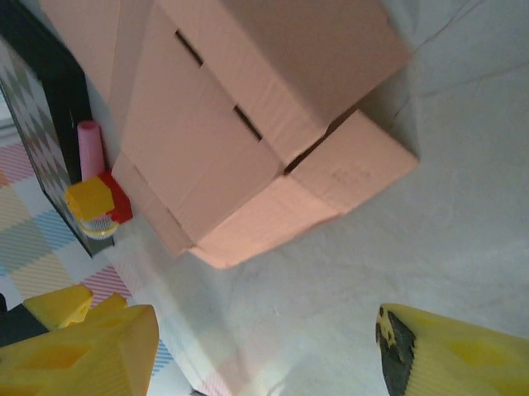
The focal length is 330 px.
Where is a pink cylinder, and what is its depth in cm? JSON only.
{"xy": [88, 131], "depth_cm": 35.2}
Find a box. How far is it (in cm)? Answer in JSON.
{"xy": [294, 61], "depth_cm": 11.3}
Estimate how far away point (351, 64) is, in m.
0.11
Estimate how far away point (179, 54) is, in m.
0.16
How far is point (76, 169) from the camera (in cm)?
39.7
